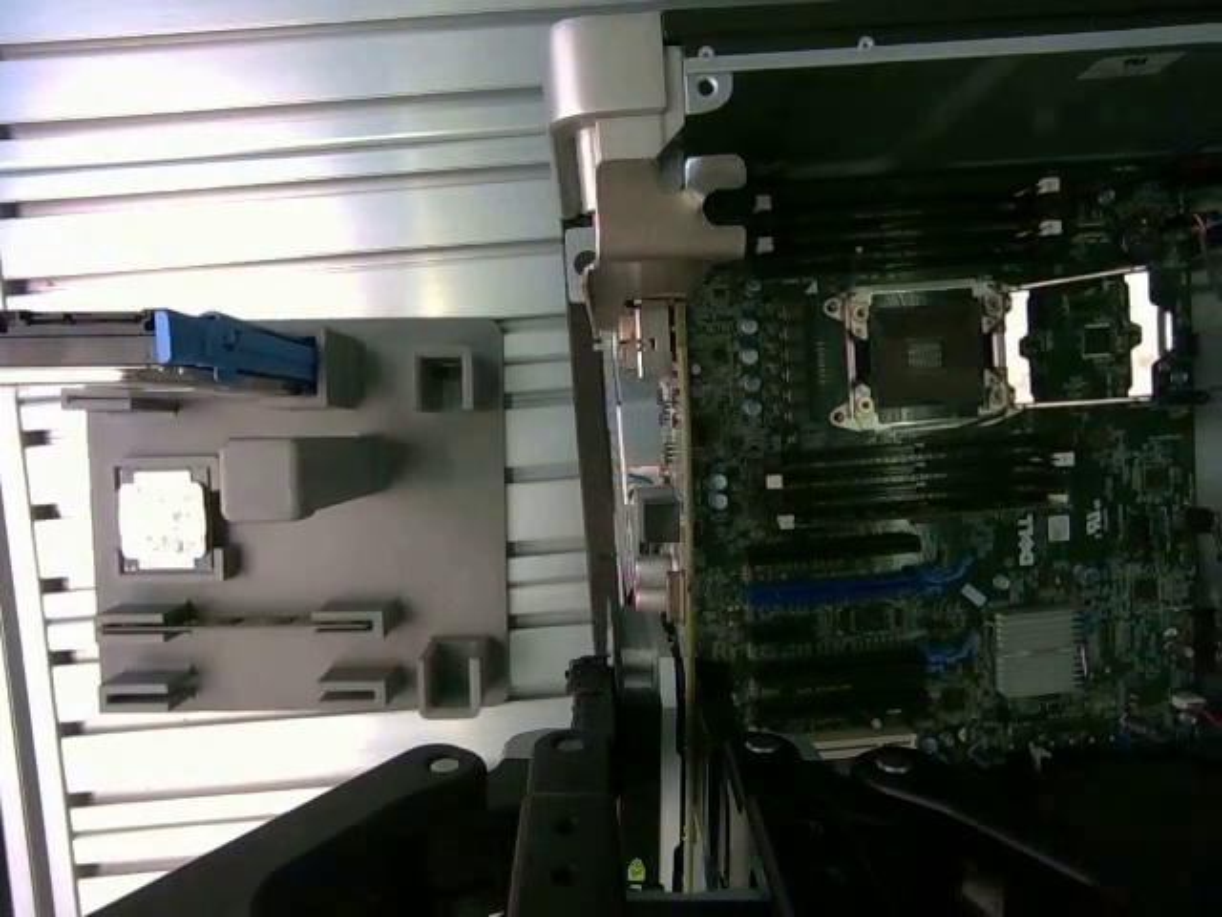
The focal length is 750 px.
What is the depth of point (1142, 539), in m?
0.391
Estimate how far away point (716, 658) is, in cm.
38.6
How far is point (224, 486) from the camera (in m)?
0.256
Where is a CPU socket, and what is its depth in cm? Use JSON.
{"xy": [923, 342], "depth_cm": 38.1}
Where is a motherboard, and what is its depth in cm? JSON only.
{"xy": [936, 438], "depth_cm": 38.4}
